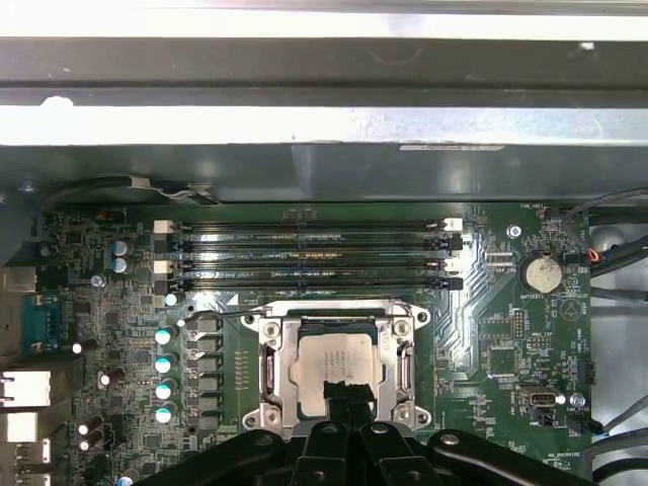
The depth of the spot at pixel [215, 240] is 8.6 inches.
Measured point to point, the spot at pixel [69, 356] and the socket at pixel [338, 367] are 5.6 inches apart.
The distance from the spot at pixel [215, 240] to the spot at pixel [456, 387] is 6.2 inches.
